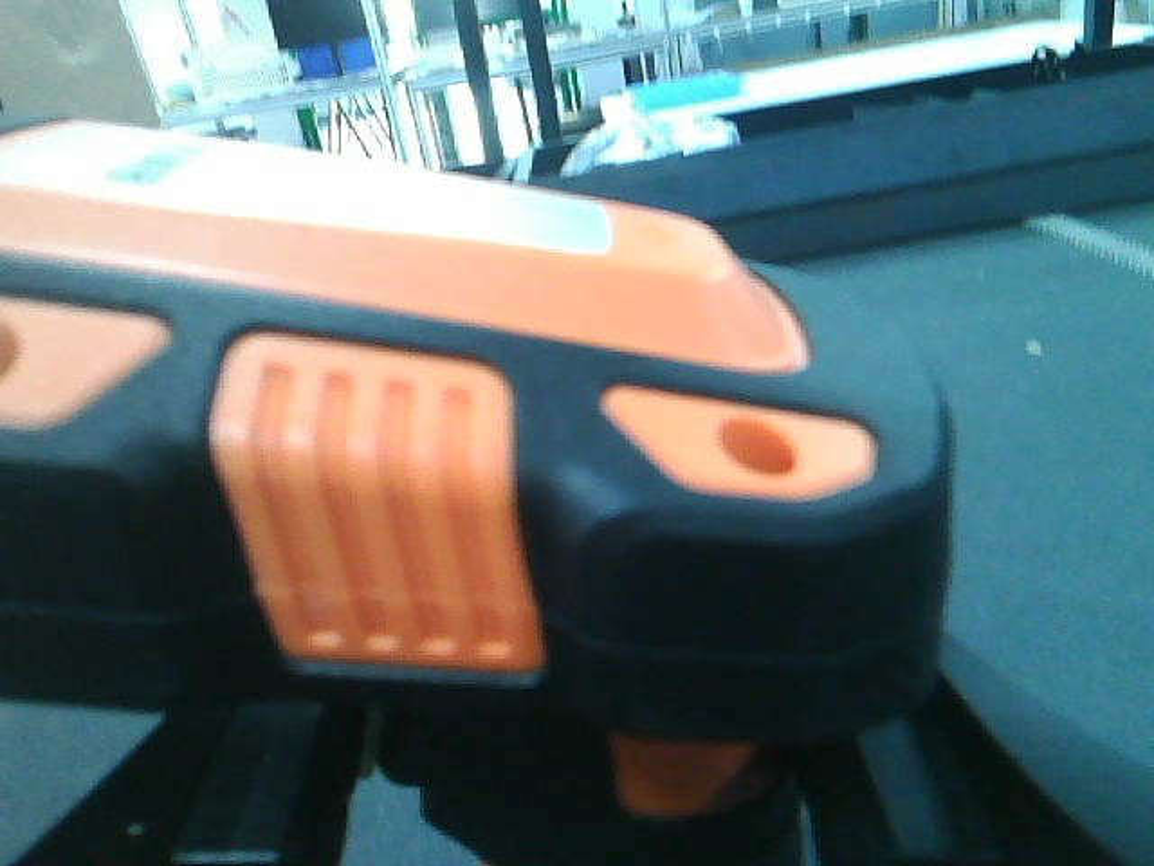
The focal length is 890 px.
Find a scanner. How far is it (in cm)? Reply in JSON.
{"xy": [417, 489], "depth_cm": 6.0}
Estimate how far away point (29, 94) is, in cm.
70.6
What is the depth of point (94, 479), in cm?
5.5
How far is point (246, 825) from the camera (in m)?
0.080
